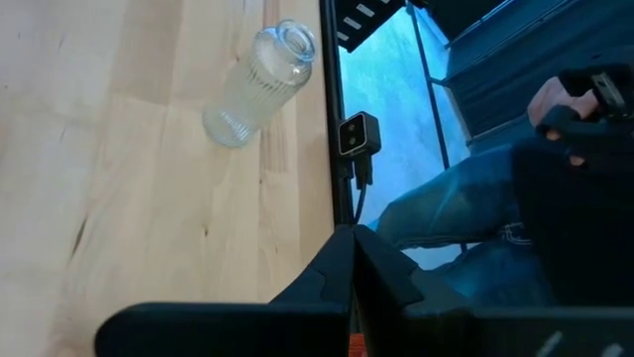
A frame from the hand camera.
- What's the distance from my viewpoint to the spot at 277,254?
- 31.2 cm
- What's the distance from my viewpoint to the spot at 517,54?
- 222.5 cm
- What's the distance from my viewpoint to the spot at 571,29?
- 193.6 cm
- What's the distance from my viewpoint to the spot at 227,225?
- 29.0 cm
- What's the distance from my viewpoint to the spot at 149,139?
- 27.3 cm
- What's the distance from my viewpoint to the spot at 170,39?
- 31.6 cm
